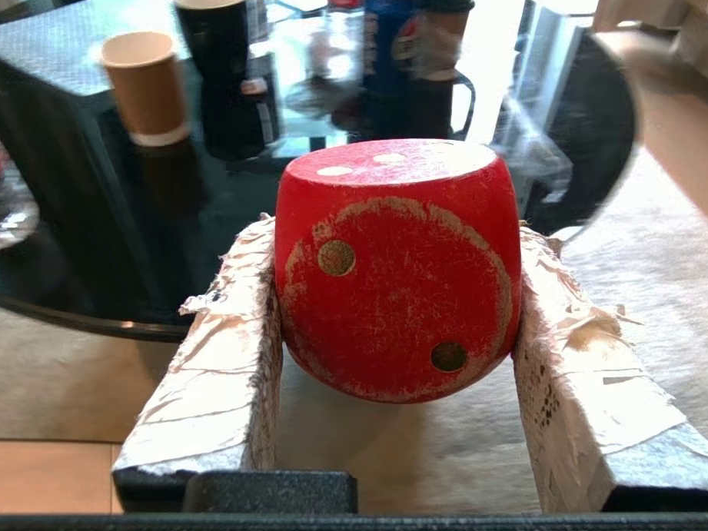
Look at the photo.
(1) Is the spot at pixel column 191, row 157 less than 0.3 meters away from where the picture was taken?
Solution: no
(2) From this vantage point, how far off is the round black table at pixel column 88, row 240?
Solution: 0.414 meters
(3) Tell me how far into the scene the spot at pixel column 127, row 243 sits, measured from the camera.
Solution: 0.412 meters
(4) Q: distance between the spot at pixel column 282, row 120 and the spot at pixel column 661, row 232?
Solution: 0.911 meters
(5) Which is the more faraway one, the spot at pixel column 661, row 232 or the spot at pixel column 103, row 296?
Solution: the spot at pixel column 661, row 232
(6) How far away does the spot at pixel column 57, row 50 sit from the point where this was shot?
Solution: 0.646 meters
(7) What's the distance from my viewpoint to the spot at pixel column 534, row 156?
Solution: 0.506 meters
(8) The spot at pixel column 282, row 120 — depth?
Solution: 0.544 meters
